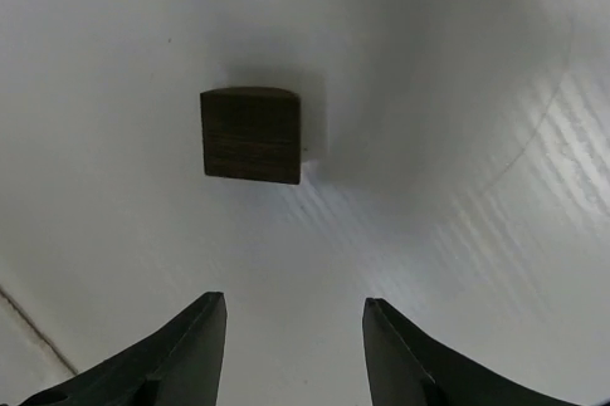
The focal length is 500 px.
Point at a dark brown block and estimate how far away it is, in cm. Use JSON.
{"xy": [252, 123], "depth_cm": 16.1}
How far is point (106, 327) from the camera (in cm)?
25.0
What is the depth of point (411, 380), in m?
0.086
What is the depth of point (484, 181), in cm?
16.7
